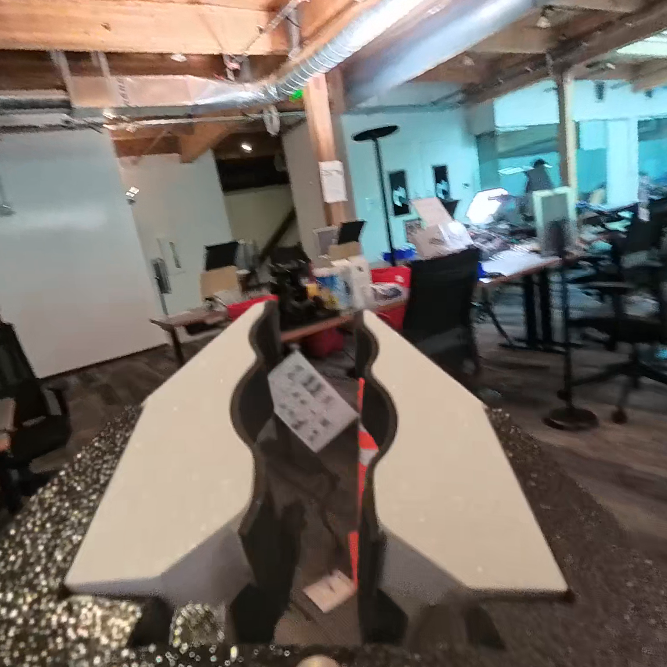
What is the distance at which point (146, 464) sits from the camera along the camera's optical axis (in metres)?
0.078

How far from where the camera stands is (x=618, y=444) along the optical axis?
220.5 centimetres

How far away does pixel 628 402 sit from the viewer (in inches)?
102.52

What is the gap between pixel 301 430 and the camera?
7.293 ft

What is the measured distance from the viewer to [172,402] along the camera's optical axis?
9.3 centimetres

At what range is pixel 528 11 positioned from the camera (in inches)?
138.60

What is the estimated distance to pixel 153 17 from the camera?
4.439 meters

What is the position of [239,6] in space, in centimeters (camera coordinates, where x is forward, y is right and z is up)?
(485.4, -96.4, 320.1)

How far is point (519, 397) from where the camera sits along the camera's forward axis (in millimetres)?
2895

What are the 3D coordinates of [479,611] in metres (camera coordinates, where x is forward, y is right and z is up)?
(0.060, 0.019, -0.037)

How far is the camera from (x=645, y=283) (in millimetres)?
2344
